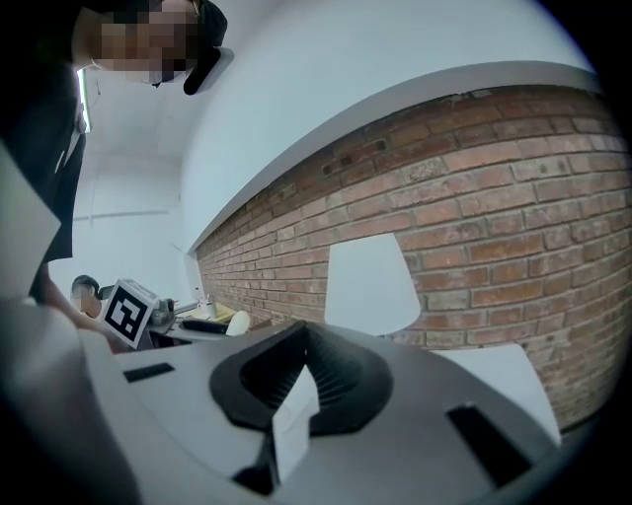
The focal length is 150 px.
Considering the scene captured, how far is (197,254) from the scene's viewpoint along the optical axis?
67.92 inches

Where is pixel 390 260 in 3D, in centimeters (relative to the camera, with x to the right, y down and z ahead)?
(13.9, 1.7, 25.5)

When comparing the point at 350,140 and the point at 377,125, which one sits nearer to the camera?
the point at 377,125

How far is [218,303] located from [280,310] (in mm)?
1092

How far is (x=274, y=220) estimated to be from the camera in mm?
672

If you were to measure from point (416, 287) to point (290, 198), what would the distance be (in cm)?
54.5

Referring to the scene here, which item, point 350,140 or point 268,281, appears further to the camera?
point 268,281

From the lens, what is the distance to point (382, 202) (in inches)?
15.33

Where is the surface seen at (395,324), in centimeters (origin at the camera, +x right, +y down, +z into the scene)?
(13.8, 12.4, 22.3)

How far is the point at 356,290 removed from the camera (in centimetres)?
25.1

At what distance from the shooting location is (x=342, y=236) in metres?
0.478

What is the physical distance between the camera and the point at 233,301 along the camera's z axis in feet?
3.610

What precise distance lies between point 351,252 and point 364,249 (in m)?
0.026

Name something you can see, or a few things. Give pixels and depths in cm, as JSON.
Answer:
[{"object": "white chair", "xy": [368, 282], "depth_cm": 24.2}]

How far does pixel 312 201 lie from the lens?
531mm

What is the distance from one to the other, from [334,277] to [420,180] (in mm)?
335

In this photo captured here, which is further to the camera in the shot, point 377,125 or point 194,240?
point 194,240

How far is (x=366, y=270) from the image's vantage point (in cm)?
24.7
